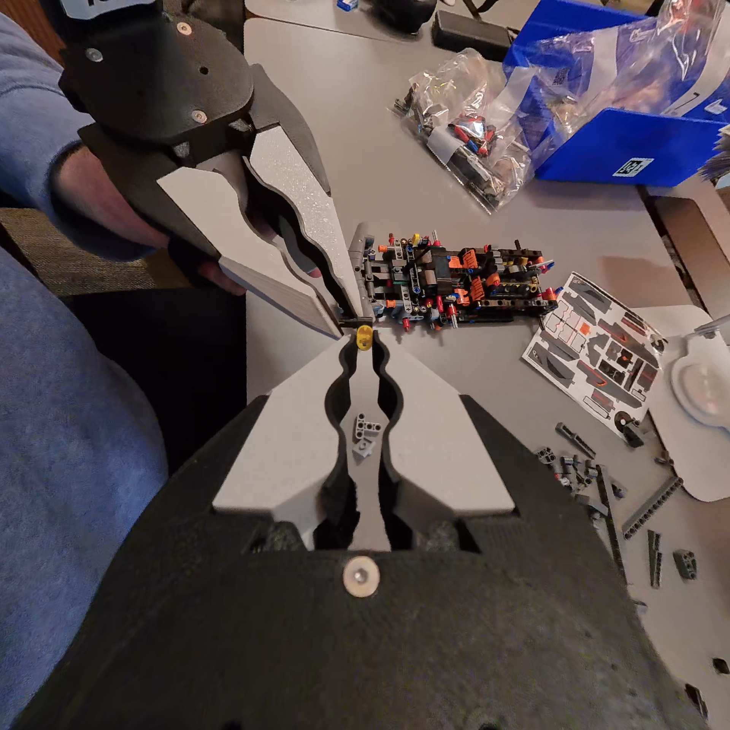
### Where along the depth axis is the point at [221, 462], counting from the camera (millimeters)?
73 millimeters from the camera.

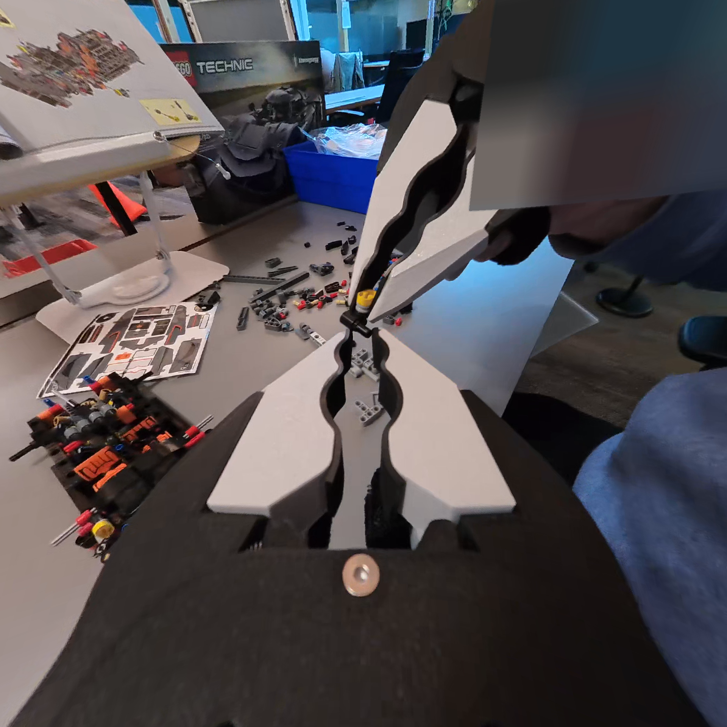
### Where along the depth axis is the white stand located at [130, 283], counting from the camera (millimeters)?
447 millimeters from the camera.

